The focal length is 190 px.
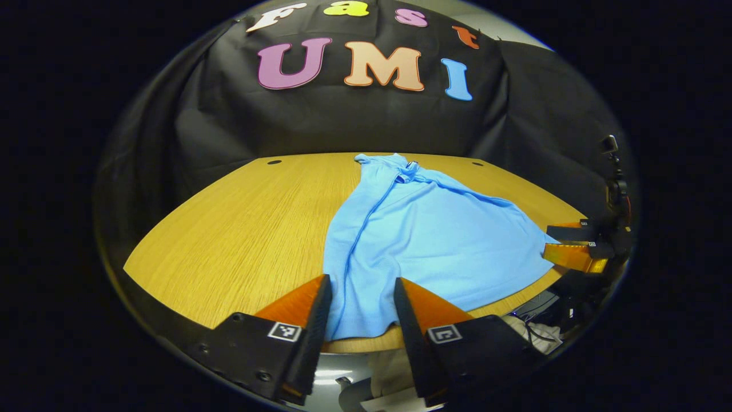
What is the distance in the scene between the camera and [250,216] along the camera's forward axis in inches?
9.88

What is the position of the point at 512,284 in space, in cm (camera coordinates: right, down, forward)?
(15.7, 8.9, 13.3)

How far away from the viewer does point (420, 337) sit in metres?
0.067

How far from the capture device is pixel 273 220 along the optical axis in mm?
245

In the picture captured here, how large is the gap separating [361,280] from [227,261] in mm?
156

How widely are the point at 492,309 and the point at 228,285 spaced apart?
10.10 inches

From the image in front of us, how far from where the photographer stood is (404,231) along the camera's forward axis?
0.226 metres

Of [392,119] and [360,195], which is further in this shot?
[392,119]

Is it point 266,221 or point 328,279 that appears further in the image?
point 266,221

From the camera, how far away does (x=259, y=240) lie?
203 mm

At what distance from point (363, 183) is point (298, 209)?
0.450 feet

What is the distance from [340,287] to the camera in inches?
5.61

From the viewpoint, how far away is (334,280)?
0.149 metres

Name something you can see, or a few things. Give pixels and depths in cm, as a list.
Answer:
- blue shirt [423, 240]: 21.1 cm

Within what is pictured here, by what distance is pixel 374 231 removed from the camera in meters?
0.225

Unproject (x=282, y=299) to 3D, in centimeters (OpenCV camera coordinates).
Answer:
(-5.5, 6.6, 9.8)

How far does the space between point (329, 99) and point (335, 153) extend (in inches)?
10.05

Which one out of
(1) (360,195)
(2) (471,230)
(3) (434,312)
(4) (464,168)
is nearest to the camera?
(3) (434,312)
